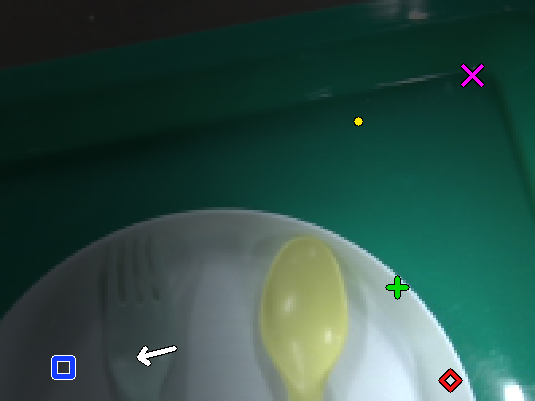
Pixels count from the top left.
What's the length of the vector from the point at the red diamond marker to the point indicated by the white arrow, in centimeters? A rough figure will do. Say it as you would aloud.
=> twelve centimetres
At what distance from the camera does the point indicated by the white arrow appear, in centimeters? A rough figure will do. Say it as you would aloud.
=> seventeen centimetres
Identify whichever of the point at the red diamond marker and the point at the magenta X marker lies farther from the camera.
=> the point at the magenta X marker
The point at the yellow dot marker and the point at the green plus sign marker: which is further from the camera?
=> the point at the yellow dot marker
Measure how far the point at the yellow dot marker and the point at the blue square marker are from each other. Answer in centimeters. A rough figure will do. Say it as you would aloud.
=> fifteen centimetres
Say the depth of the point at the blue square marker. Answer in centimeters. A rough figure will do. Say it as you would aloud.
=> seventeen centimetres
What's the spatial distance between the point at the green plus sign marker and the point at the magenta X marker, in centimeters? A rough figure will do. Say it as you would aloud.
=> eleven centimetres
